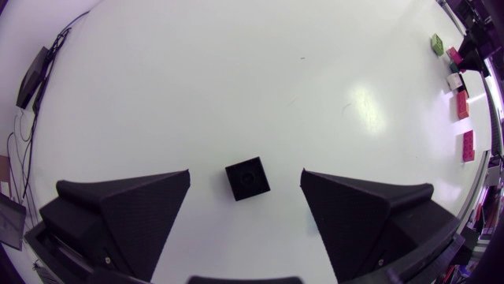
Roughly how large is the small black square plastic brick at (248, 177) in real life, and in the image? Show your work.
Actual size ≈ 3.1 cm
Edges: (230, 184), (264, 173)
Size in pixels = √((264 − 230)² + (184 − 173)²) = 36 px
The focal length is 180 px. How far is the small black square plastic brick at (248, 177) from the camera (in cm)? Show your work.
Depth = focal length × actual size ÷ size in pixels = 180 × 3.1 ÷ 36 = 15.5 cm
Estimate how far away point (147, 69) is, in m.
0.210
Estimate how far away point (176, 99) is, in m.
0.195
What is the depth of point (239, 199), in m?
0.147
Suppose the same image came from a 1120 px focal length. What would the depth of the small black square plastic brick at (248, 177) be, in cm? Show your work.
Depth = focal length × actual size ÷ size in pixels = 1120 × 3.1 ÷ 36 = 96.4 cm
